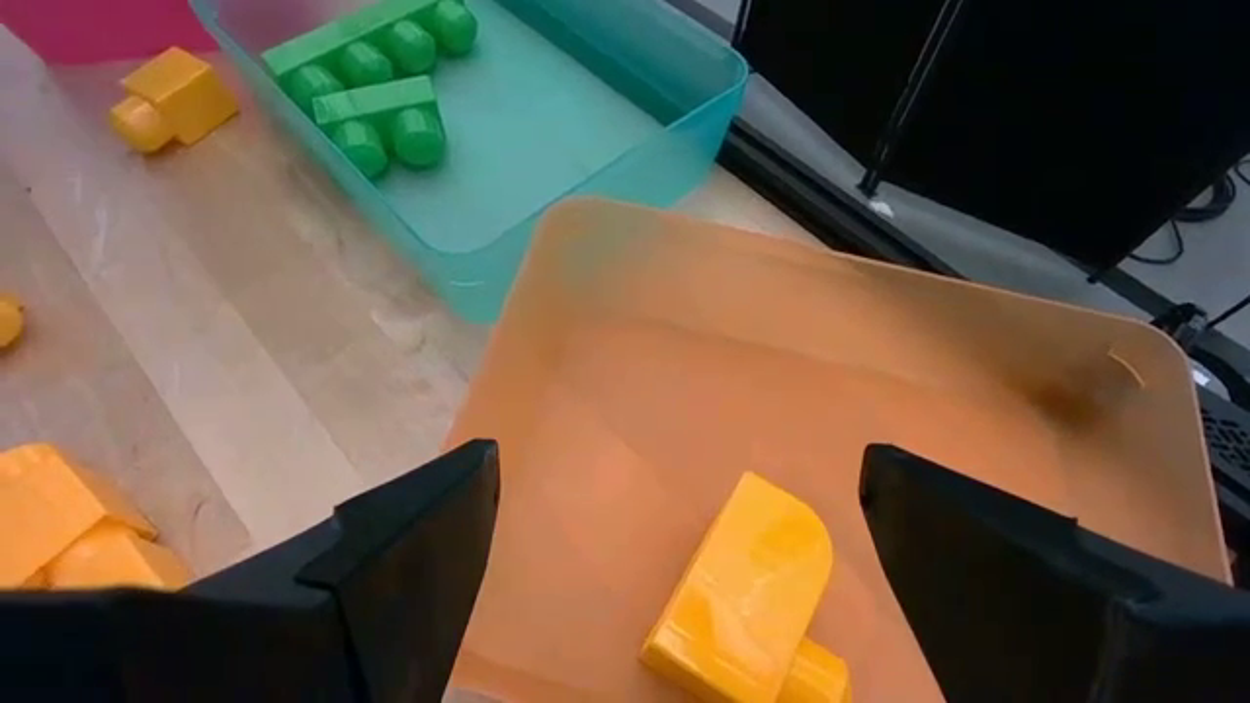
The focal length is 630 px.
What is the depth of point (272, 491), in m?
0.266
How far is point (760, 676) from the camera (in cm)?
17.5
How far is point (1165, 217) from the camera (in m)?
1.227
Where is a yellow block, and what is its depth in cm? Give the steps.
Location: (752, 584)
Edges: (690, 564), (807, 630)
Span in pixels = √((807 − 690)² + (630 − 564)²) = 134 px
True span ≈ 3.8 cm
Distance = focal length × true span ÷ span in pixels = 630 × 3.8 ÷ 134 = 17.9 cm
